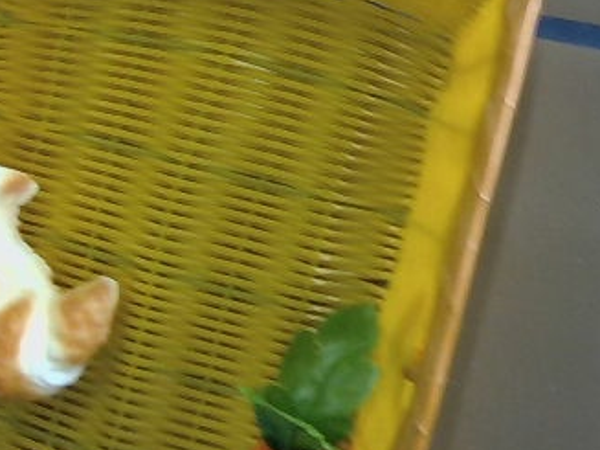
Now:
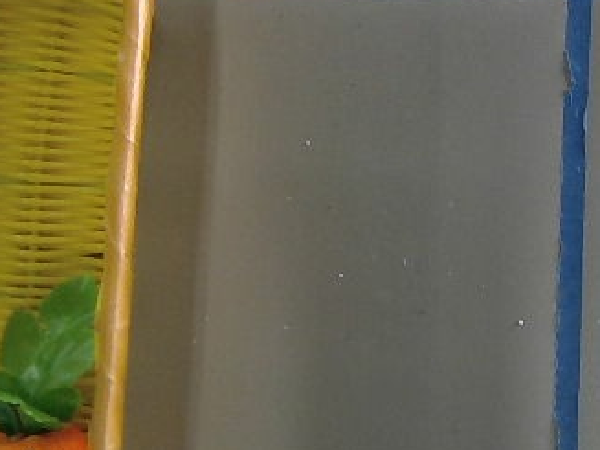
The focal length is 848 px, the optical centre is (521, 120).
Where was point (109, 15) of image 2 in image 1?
[433, 48]
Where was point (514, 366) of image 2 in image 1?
out of view
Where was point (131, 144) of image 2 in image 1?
[484, 202]
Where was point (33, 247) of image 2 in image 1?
[316, 262]
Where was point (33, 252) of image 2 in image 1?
[315, 268]
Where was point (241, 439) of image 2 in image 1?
out of view
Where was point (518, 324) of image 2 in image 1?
out of view
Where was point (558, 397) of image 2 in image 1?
out of view
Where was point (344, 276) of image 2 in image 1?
out of view
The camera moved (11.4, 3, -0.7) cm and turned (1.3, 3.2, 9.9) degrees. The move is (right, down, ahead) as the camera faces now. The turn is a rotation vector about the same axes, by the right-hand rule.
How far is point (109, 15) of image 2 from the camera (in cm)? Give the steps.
In image 1: (433, 48)
Lens distortion: small
With the camera's turn undone = (433, 48) rotated by (-1.3, -3.2, -9.9) degrees = (376, 87)
Shift in x = 376 - 109 = 267 px
Pixels from centre = 376 - 521 = -145 px
Depth = (focal length * move right - pixels from centre * move ahead) / shift = (848 * 11.4 - (-145) * (-0.7)) / 267 = (9667.2 - 101.5) / 267 = 9565.7 / 267 = 35.8 cm
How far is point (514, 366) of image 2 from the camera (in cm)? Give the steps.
In image 1: out of view, so can't triangulate
Estimated depth: about 35.2 cm
